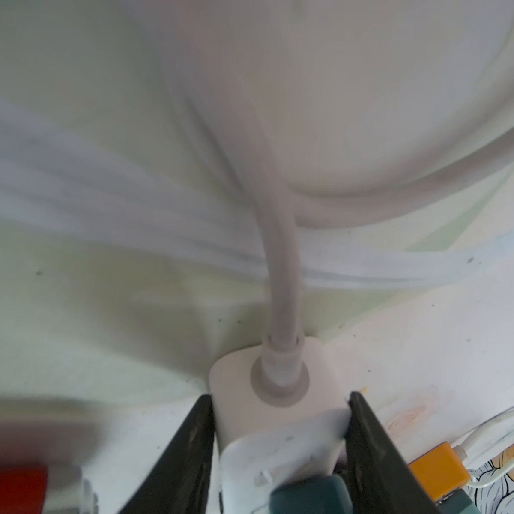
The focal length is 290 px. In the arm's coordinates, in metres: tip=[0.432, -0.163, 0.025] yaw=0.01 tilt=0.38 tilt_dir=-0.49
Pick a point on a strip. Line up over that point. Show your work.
Strip: at (280, 418)
Spot straight below the gripper: (281, 411)
Gap right in the image ~ -0.003 m
Gap up in the image ~ 0.013 m, ignoring height (the point only appears below the landing spot because of the viewpoint)
Image right, in the arm's axes = (cos(yaw), sin(yaw)) = (cos(0.01), sin(0.01)) = (1.000, 0.010)
Image up, in the arm's axes = (-sin(yaw), cos(yaw)) = (-0.010, 1.000)
Move = gap right * image right + gap up * image up = -0.003 * (1.000, 0.010) + 0.013 * (-0.010, 1.000) = (-0.003, 0.013) m
Goal = tip + move = (0.432, -0.163) + (-0.003, 0.013) = (0.429, -0.150) m
Length of the move = sqrt((-0.003)**2 + 0.013**2) = 0.013 m
Lined up before the move (within 0.02 m)? 0.013 < 0.02, so yes
